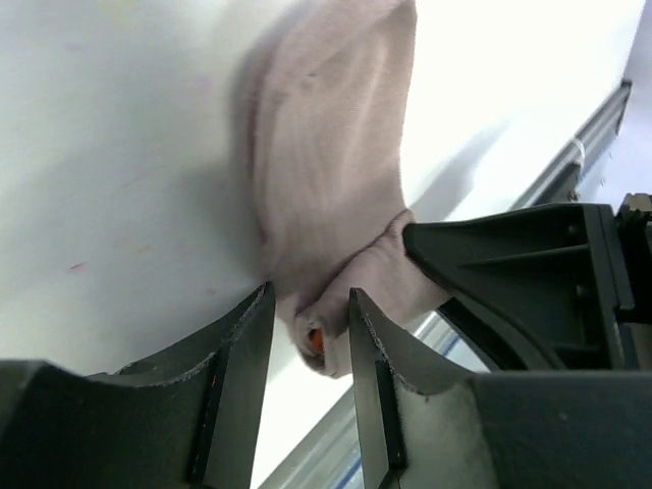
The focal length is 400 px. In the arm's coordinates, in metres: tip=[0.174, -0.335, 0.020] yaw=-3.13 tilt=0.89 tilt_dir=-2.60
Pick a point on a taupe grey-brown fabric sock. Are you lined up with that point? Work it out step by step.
Taupe grey-brown fabric sock: at (329, 97)
Spot straight below the gripper: (289, 283)
Error right in the image ≈ 0.017 m
Error up in the image ≈ 0.068 m
Image right, in the arm's axes = (cos(yaw), sin(yaw)) = (cos(-3.13), sin(-3.13)) = (-1.000, -0.012)
Image up, in the arm's axes = (-sin(yaw), cos(yaw)) = (0.012, -1.000)
Move = error right × image right + error up × image up = 0.017 × (-1.000, -0.012) + 0.068 × (0.012, -1.000) = (-0.016, -0.068) m
New position = tip + move = (0.174, -0.335) + (-0.016, -0.068) = (0.158, -0.403) m
Distance to move = √((-0.016)² + (-0.068)²) = 0.070 m
Lined up (within 0.02 m)? 0.070 ≥ 0.02, so no
